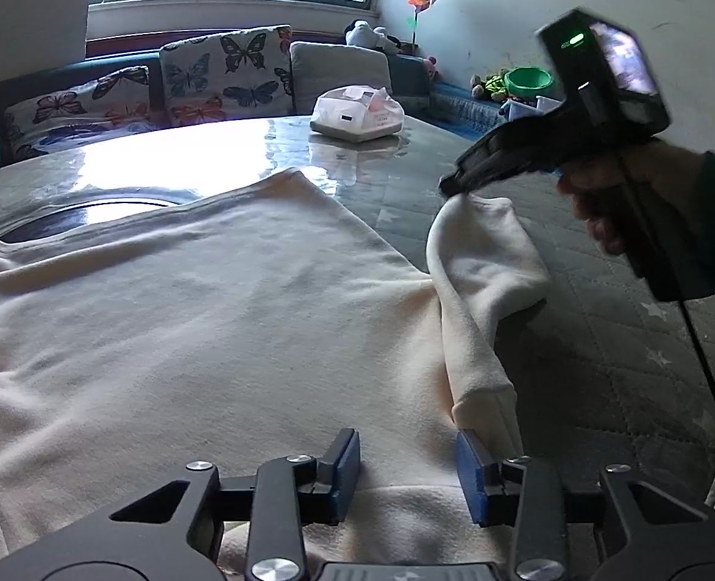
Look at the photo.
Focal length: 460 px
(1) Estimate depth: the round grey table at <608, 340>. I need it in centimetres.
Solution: 26.1 cm
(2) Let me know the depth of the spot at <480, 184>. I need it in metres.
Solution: 0.301 m
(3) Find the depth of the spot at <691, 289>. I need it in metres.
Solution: 0.213 m
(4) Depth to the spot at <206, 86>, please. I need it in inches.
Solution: 66.3 in
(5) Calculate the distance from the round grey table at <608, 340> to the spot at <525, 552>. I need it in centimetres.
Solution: 24.3 cm
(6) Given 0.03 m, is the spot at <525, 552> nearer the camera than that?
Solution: No
